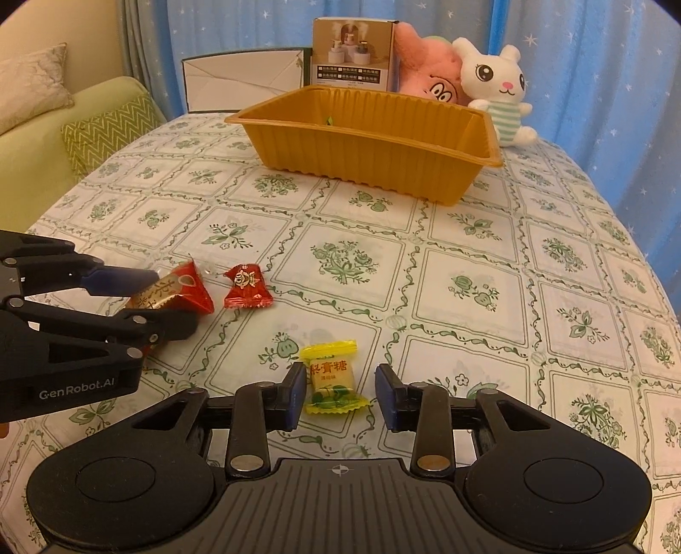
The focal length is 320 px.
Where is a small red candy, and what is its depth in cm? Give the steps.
Position in the image: (247, 286)
Edges: (247, 263), (248, 308)
Size in pixels = √((248 − 247)² + (308 − 263)²) = 45 px
True size ≈ 3.0 cm
Depth = focal length × true size ÷ size in pixels = 320 × 3.0 ÷ 45 = 21.3 cm
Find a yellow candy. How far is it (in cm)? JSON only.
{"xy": [334, 379], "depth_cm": 14.9}
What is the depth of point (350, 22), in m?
0.37
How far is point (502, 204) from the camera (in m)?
0.30
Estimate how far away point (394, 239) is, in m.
0.26
